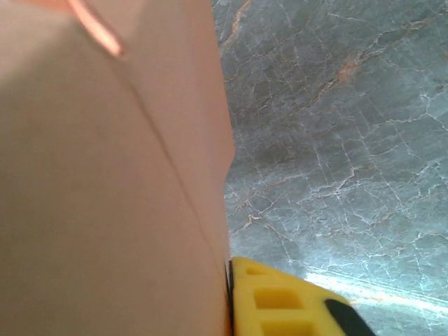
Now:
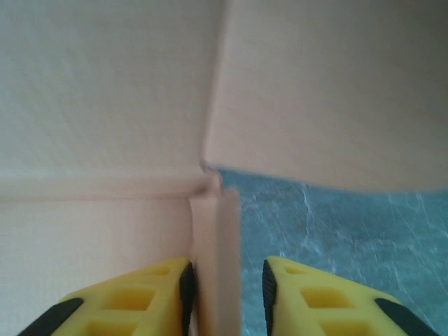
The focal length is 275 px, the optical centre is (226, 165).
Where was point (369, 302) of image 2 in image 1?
on the gripper
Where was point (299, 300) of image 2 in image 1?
on the gripper
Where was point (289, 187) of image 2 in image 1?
[427, 12]
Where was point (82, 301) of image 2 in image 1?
on the gripper
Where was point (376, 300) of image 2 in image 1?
on the gripper
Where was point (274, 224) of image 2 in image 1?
[407, 64]
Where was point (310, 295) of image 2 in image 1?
on the gripper
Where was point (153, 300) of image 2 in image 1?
on the gripper
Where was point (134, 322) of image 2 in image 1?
on the gripper
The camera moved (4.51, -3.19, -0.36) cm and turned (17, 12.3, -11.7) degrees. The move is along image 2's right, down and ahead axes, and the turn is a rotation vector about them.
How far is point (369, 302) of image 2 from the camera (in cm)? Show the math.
Same point in image 1: it moves with the camera, so can't triangulate
Depth by eye: about 6.1 cm
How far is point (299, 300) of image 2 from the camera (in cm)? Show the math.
Same point in image 1: it moves with the camera, so can't triangulate
Depth by eye: about 6.3 cm
